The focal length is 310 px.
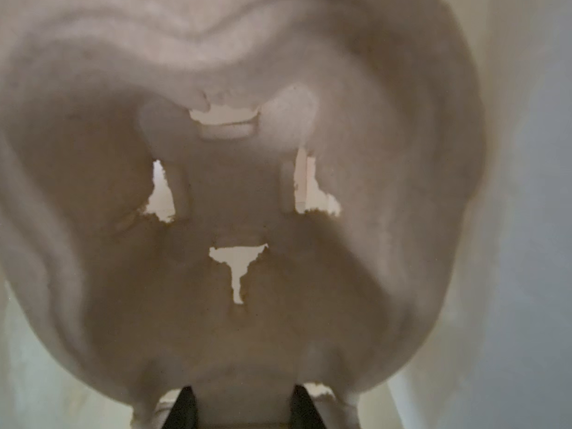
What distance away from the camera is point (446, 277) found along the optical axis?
0.066 meters

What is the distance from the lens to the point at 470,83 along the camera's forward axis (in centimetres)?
5.7

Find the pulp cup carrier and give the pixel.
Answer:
(222, 197)

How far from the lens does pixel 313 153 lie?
0.217 ft

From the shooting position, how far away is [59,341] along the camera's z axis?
0.179ft

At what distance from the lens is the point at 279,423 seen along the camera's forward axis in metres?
0.082

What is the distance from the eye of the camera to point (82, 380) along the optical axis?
0.060 meters

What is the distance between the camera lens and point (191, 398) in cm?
8.1
